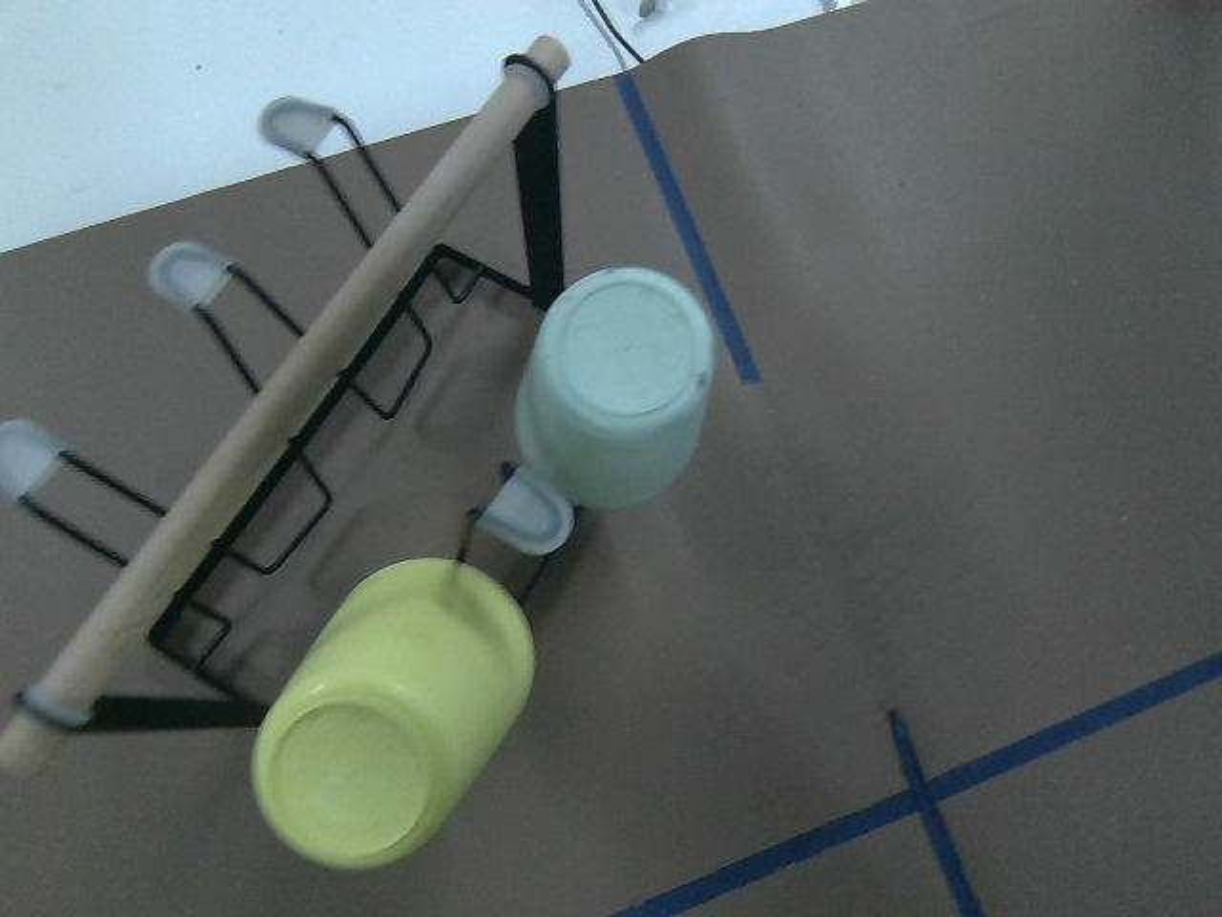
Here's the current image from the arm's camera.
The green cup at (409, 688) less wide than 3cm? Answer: nope
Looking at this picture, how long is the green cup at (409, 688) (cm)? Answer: It comes to about 10.4cm.
